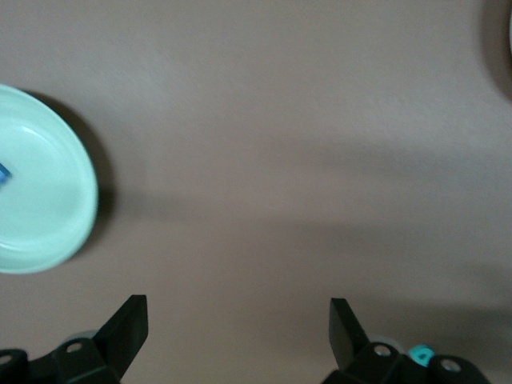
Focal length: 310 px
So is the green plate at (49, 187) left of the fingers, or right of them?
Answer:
left
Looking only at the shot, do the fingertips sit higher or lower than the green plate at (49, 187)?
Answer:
lower
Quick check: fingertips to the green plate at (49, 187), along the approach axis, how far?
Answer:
18.1 centimeters
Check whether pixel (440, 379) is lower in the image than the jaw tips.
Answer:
yes
